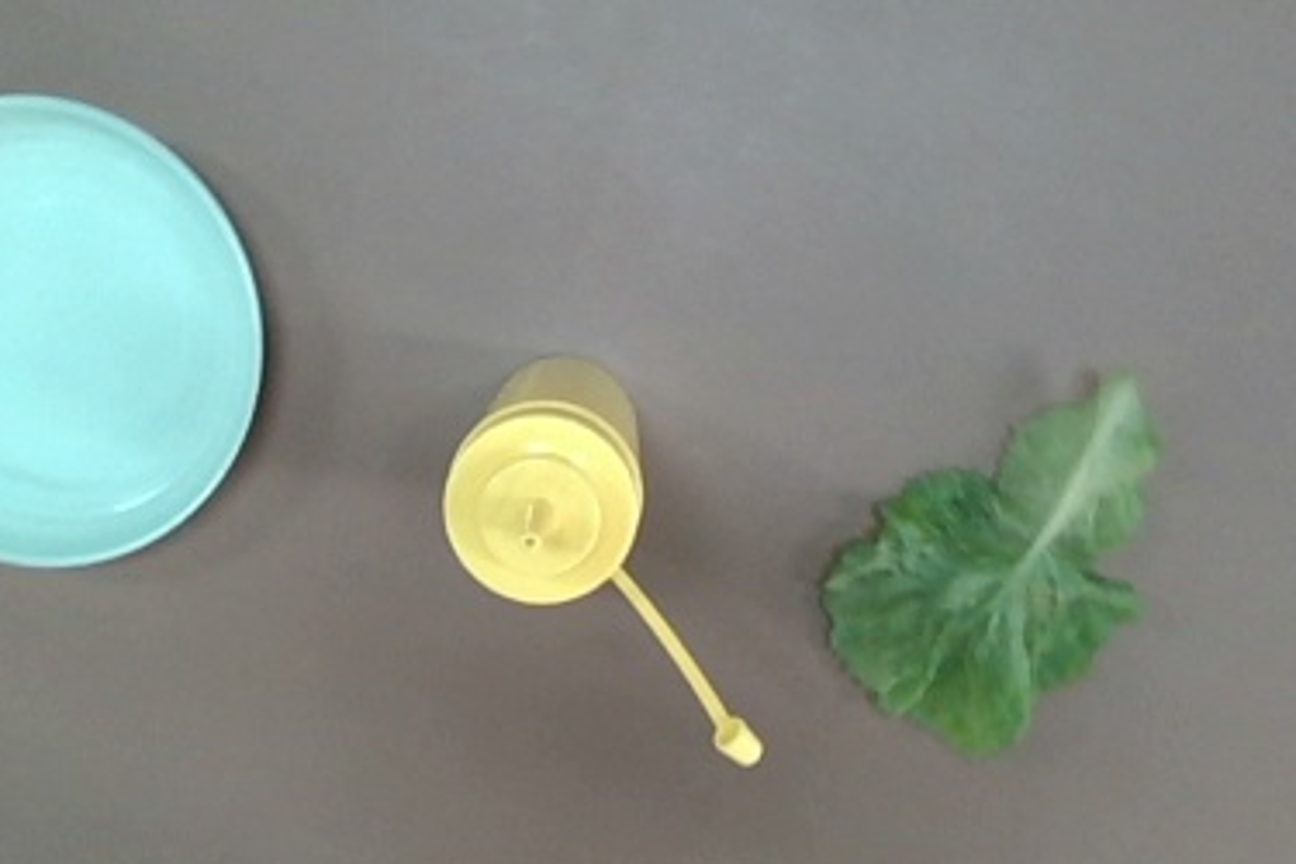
(1) Listing them right to left as the camera sees them, which should I name first, the green lettuce leaf or the yellow squeeze bottle at (544, 485)?
[A] the green lettuce leaf
[B] the yellow squeeze bottle
Solution: A
(2) After exchanging the two side halves of this picture, would the right half contain the green lettuce leaf?
[A] yes
[B] no
Solution: B
